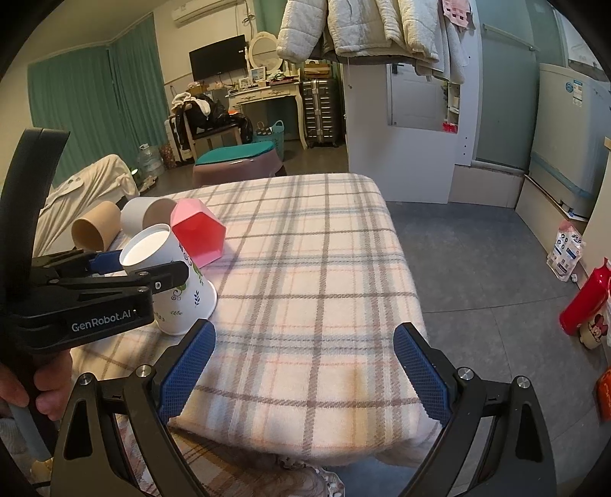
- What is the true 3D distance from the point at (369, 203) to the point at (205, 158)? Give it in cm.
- Approx. 74.2cm.
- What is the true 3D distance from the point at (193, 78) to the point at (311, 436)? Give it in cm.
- Approx. 326.8cm.
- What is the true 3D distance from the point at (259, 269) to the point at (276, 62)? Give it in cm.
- Approx. 266.7cm.
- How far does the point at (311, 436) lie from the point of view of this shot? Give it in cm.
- Approx. 11.7cm.
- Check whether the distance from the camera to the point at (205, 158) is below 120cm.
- Yes.
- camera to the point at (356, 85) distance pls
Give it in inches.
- Approx. 34.2in.
